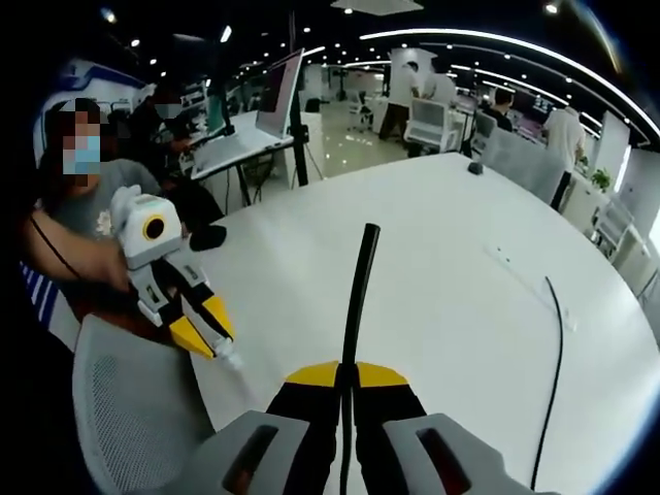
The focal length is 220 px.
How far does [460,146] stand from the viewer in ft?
7.748

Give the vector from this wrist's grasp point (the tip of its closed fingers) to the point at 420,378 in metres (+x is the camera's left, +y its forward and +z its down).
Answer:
(-0.100, 0.109, 0.097)

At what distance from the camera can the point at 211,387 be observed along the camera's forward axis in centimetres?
21.8

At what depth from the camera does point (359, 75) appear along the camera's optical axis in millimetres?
3795

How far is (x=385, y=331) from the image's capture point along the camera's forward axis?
0.944 ft

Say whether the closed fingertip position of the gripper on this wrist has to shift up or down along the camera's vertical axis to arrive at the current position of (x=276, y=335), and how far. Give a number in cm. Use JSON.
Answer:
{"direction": "down", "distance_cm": 5.1}

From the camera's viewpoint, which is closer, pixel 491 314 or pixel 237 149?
pixel 491 314

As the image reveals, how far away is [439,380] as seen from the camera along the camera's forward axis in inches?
9.04

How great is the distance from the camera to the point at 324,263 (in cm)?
38.4

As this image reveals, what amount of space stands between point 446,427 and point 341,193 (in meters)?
0.562

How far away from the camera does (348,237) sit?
1.422 ft

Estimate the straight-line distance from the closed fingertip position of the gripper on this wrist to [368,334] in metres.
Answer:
0.171

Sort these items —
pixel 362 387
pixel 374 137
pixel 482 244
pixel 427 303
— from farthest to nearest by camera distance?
pixel 374 137, pixel 482 244, pixel 427 303, pixel 362 387

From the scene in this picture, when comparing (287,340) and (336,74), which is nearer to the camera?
(287,340)

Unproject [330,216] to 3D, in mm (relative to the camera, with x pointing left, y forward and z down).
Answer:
(20, 487, -89)

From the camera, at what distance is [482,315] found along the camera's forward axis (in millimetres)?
293

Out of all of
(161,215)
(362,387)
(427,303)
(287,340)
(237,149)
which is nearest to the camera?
(362,387)

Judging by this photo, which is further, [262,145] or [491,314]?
[262,145]

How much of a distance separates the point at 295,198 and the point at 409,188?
12.81 inches

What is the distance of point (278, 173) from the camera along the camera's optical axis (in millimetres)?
2101

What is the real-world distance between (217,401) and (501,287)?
1.653 ft

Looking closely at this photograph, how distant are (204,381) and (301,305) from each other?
19.0 cm

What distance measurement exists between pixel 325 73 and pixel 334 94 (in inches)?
25.53

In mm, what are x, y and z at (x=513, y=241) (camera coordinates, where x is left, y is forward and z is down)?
(-440, 423, -34)

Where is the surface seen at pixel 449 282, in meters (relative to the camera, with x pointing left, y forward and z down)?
(-0.193, 0.347, 0.047)

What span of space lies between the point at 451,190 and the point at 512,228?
0.226 meters

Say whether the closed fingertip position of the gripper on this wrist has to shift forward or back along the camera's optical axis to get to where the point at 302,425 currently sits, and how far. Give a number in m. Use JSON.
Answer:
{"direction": "back", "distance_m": 0.076}
